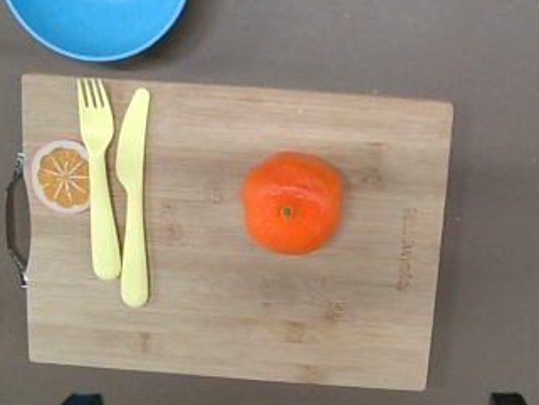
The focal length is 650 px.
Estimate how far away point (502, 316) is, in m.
0.527
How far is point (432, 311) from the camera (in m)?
0.517
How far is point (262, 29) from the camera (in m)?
0.493
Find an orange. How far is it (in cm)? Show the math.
Position in the image: (291, 195)
Opposite edges: (292, 152), (292, 254)
Size in the image = 254 − 152 = 102 px
True size ≈ 7.2 cm
Depth = focal length × true size ÷ size in the image = 650 × 7.2 ÷ 102 = 45.9 cm
